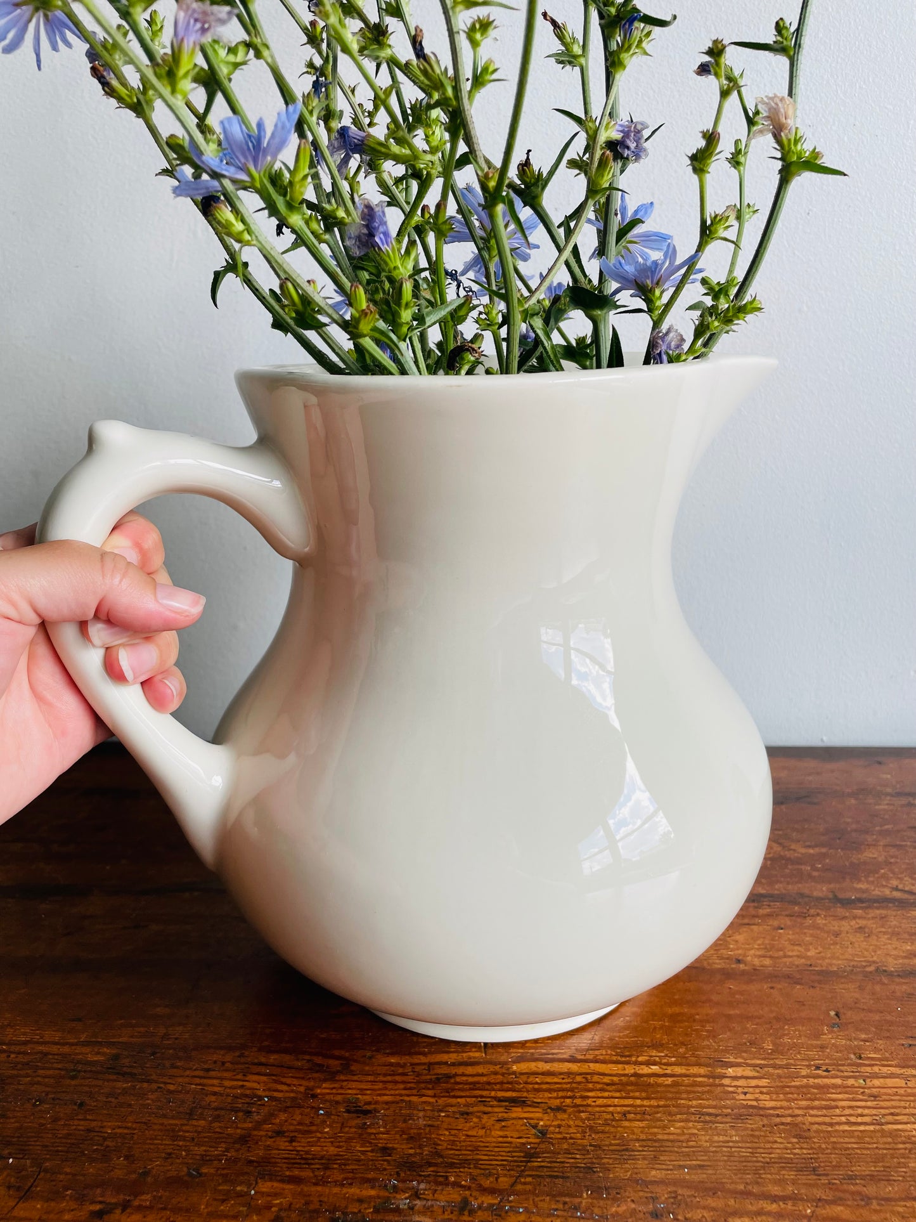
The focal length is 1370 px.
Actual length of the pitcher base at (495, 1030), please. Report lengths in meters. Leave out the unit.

0.083

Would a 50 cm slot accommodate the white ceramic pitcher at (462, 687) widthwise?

Yep.

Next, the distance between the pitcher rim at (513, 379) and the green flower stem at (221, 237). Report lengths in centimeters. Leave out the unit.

9.4

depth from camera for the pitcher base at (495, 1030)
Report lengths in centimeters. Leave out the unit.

47.4

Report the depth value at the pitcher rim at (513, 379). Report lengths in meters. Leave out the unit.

0.393

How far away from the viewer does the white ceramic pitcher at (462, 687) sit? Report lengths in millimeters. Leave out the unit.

425

